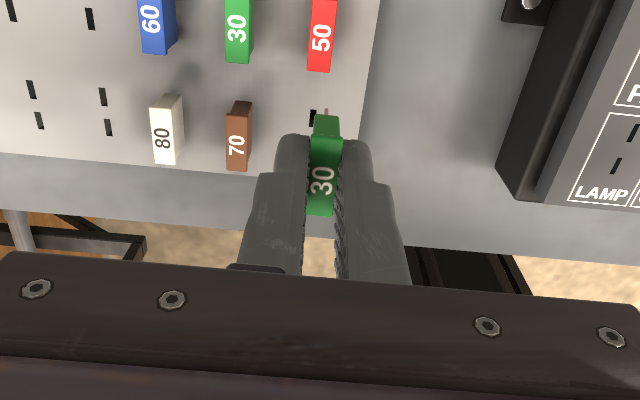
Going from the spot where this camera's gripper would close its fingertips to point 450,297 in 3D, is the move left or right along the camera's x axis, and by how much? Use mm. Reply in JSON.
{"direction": "right", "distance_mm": 22}

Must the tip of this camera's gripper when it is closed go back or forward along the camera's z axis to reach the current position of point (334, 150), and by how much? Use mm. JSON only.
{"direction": "back", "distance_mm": 18}

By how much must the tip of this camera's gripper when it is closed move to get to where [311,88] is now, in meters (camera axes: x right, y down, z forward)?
(-0.005, -0.042, 0.063)

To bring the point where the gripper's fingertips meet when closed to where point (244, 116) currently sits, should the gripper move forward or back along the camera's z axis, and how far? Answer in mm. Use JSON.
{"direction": "forward", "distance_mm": 49}

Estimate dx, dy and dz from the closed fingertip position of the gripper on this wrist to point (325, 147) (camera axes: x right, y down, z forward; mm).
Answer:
(1, -3, -19)

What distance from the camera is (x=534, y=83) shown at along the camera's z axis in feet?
0.747

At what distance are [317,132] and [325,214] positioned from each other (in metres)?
0.030

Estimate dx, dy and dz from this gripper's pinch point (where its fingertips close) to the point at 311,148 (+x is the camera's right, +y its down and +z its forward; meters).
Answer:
(-0.004, -0.002, -0.019)

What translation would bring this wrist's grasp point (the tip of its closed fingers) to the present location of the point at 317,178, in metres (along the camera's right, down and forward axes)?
(-0.002, 0.007, -0.013)

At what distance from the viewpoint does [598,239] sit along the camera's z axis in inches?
11.74

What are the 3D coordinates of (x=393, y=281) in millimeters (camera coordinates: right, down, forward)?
(16, 18, 98)

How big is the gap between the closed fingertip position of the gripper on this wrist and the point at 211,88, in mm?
95

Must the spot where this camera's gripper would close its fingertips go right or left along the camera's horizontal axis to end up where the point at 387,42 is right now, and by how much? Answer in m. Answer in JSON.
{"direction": "right", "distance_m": 0.034}

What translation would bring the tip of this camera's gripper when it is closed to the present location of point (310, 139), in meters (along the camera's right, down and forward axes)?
(-0.004, -0.005, -0.020)

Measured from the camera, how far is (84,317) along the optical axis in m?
0.066

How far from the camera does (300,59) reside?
21.9cm

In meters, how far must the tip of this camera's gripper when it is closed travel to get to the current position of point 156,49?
0.094

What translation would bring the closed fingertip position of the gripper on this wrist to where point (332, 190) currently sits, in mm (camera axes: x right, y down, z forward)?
(3, 11, -10)
